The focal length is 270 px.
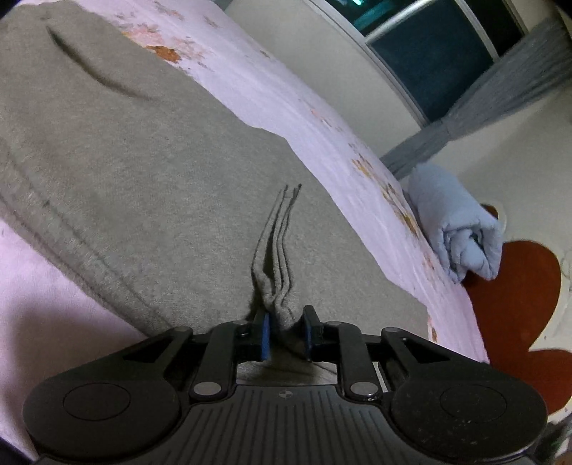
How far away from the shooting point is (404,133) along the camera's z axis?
1.657 meters

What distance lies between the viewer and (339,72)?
1415 millimetres

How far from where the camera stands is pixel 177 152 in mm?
158

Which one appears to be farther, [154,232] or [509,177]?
[509,177]

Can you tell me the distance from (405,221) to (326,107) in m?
0.554

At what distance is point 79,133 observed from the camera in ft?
0.345

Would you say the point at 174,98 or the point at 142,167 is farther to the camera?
the point at 174,98

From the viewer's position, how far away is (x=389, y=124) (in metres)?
1.626

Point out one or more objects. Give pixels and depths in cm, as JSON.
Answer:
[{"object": "pants", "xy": [150, 171], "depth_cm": 13.4}]

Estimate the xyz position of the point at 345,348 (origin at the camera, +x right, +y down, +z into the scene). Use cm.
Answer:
(2.0, 3.4, 8.5)

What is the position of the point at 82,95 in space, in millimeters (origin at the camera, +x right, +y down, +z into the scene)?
(-138, -104, 118)

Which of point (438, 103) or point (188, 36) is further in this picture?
point (438, 103)

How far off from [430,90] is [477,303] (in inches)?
57.25

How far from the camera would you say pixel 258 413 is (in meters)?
0.053

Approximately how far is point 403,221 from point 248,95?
0.601 metres

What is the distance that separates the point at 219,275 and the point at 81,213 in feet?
0.254

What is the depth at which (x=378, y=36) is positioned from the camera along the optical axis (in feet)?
4.132

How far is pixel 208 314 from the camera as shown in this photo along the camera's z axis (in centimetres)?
12.1
